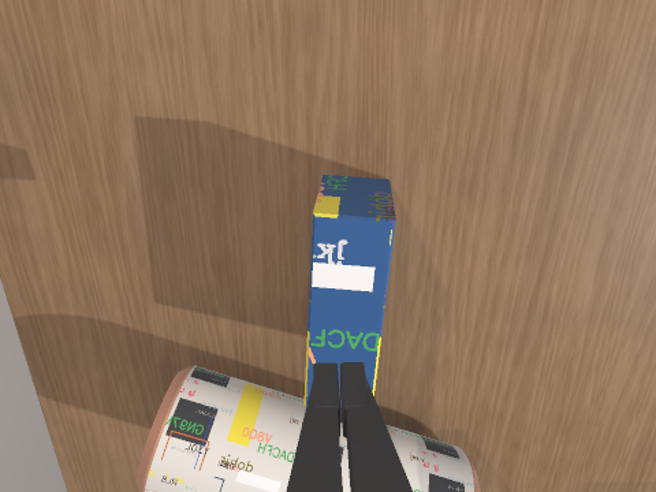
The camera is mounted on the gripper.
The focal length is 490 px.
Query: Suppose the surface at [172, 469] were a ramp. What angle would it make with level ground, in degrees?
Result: about 18 degrees
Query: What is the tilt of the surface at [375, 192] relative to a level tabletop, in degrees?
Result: about 90 degrees
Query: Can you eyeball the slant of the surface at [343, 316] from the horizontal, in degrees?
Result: about 0 degrees
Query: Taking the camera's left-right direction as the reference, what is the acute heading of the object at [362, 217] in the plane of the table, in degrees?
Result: about 87 degrees
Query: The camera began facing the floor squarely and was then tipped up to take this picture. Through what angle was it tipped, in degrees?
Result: about 25 degrees
